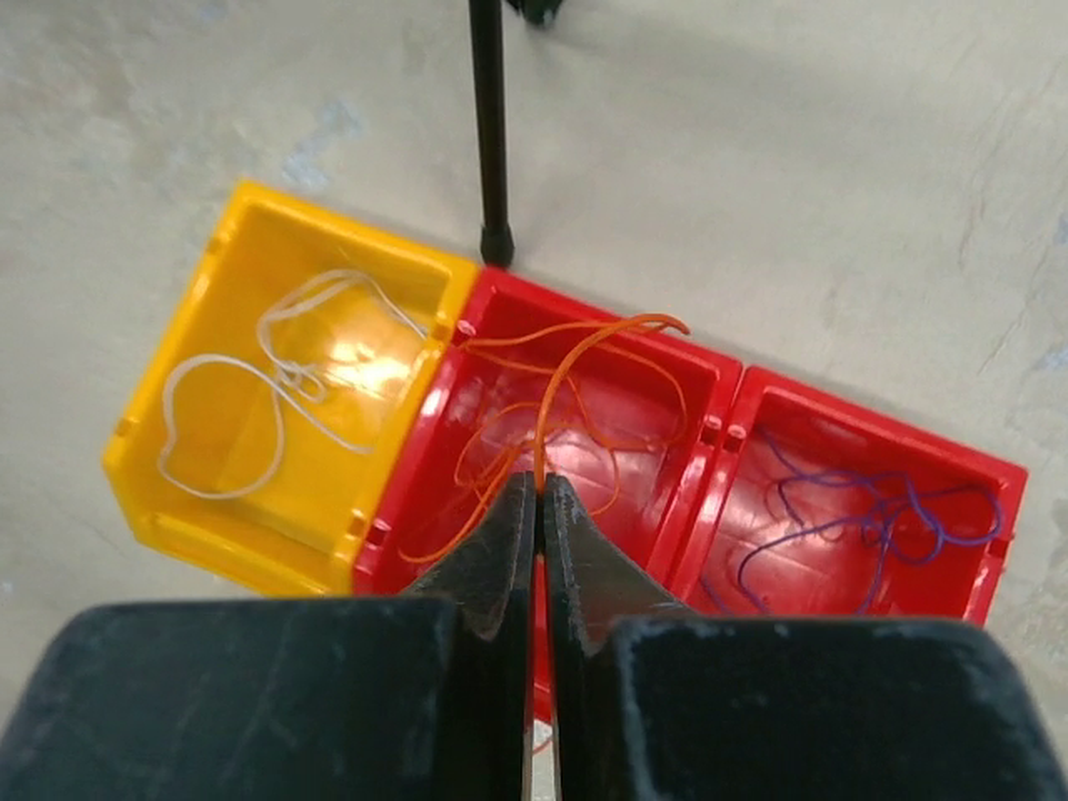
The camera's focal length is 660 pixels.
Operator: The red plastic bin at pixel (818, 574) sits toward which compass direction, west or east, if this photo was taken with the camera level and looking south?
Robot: West.
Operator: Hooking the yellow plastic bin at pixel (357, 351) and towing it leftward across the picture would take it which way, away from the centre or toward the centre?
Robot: Away from the centre.
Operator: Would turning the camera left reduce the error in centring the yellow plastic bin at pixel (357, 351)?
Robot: Yes.
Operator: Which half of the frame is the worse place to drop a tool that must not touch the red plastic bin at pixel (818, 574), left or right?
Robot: Right.
